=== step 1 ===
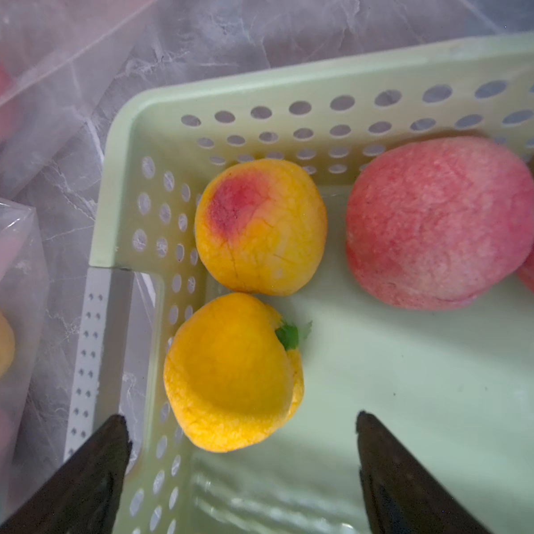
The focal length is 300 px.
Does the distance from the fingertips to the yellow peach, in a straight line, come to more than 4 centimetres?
Nope.
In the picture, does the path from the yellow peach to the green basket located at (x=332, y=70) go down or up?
Up.
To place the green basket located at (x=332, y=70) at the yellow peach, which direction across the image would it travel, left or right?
Left.
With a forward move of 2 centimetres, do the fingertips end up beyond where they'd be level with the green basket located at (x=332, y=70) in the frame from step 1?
Nope.
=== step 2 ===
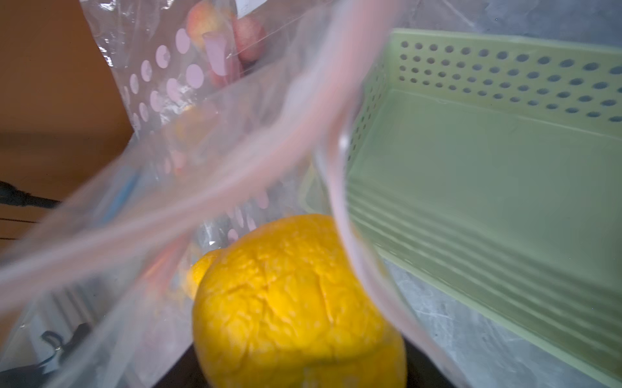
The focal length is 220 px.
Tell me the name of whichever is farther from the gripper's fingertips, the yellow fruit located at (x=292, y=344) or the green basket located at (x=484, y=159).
The green basket.
